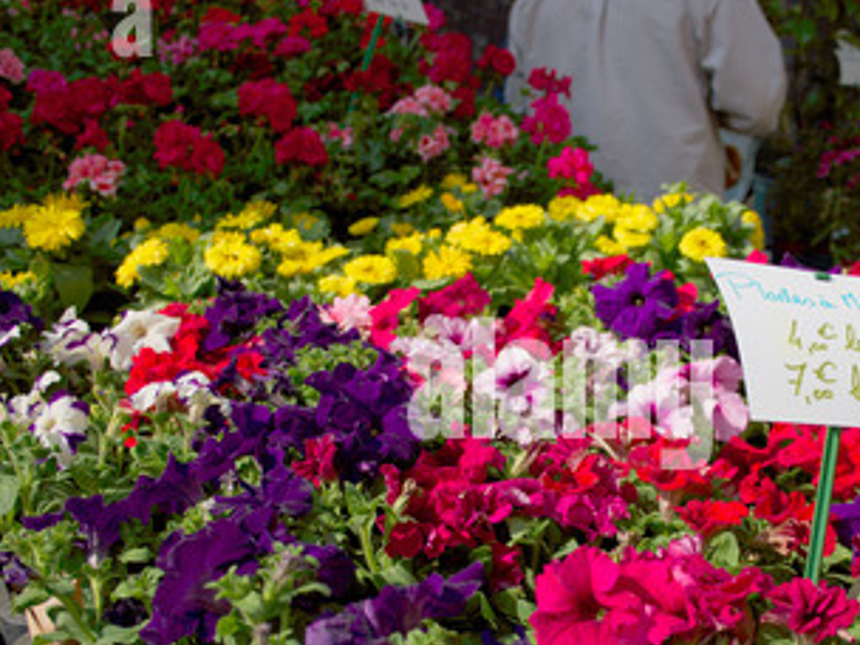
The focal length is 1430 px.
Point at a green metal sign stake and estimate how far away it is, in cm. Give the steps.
Pixel: (821, 502)
Edges: (813, 578), (833, 428)
Span in pixels = √((833 - 813)² + (578 - 428)²) = 151 px
Actual span ≈ 10.0 cm
Distance from the camera = focal length × actual span / span in pixels = 1430 × 10.0 / 151 = 94.7 cm
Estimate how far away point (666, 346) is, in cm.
119.0
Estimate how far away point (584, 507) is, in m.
1.008
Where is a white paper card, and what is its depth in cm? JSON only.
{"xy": [847, 352], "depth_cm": 94.4}
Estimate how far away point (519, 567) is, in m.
0.990
